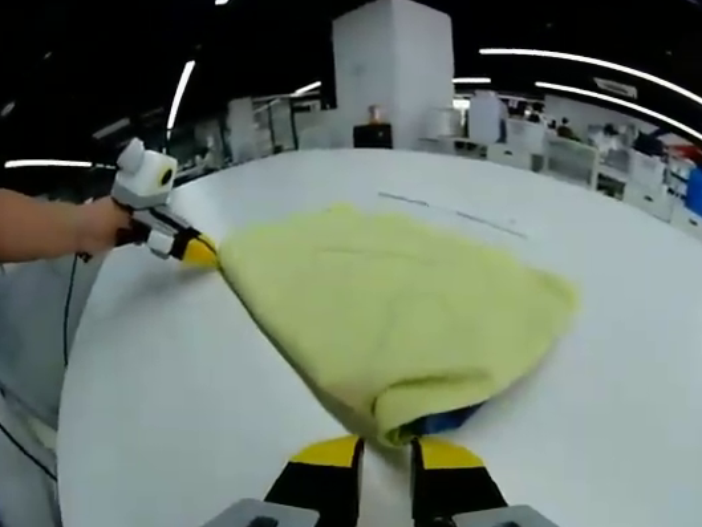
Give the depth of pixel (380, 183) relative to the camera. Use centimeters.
Around 59.2cm.
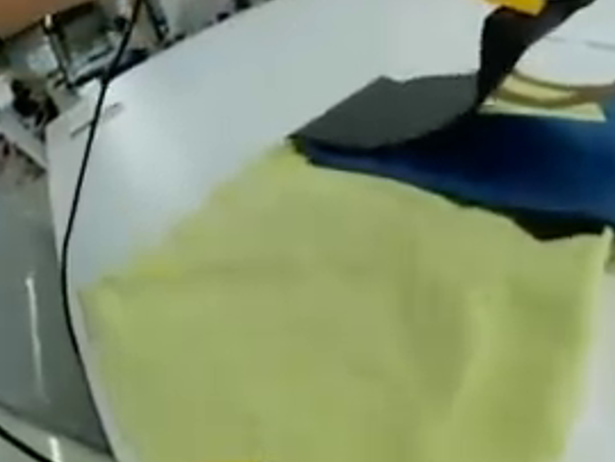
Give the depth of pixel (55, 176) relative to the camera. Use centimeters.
Around 83.1cm.
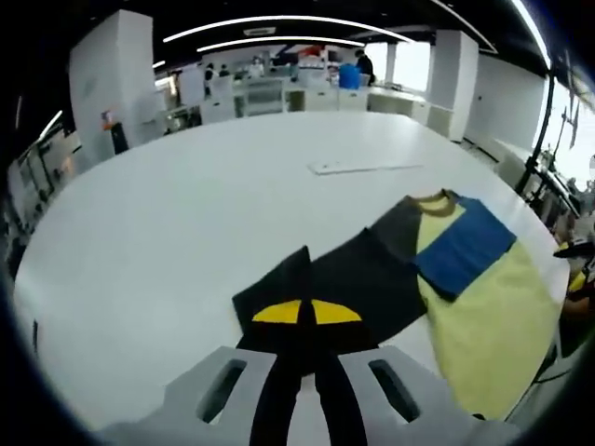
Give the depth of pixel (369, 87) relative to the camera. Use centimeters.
Around 253.9cm.
